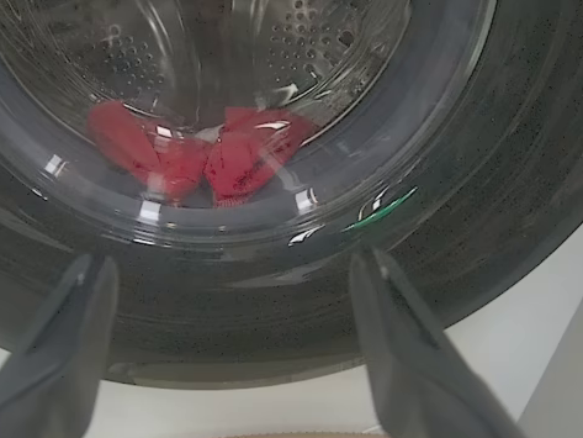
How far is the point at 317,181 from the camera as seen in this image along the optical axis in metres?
0.414

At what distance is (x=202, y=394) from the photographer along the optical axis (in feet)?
1.528

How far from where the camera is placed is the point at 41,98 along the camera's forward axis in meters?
0.376

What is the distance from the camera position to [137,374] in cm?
39.5

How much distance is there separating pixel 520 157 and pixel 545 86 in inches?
1.64

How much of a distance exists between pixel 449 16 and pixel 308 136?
11.7 centimetres

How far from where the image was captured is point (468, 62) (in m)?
0.361

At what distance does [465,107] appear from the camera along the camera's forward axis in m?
0.354

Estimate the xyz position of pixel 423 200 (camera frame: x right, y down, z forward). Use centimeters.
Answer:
(8.0, -1.1, 38.2)

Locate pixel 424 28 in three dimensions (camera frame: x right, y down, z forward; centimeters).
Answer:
(7.9, -11.4, 37.0)

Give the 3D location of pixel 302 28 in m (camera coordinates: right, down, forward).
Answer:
(0.006, -0.120, 0.386)

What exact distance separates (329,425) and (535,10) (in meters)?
0.352

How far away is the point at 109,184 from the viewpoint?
39.8 centimetres

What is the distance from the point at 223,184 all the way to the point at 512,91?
0.623ft

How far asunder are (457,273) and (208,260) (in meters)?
0.157

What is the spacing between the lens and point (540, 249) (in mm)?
377

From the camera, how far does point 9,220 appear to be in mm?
348

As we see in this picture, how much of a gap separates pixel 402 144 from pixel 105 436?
0.326 meters
